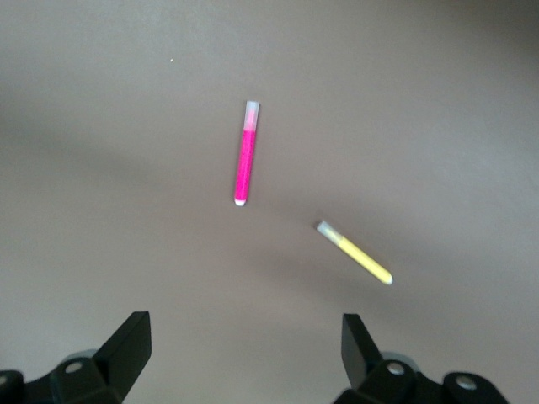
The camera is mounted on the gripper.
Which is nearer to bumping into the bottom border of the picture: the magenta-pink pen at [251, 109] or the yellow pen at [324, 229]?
the yellow pen
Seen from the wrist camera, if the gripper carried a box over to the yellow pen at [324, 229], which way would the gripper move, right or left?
right
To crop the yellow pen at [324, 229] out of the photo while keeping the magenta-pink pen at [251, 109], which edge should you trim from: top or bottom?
bottom
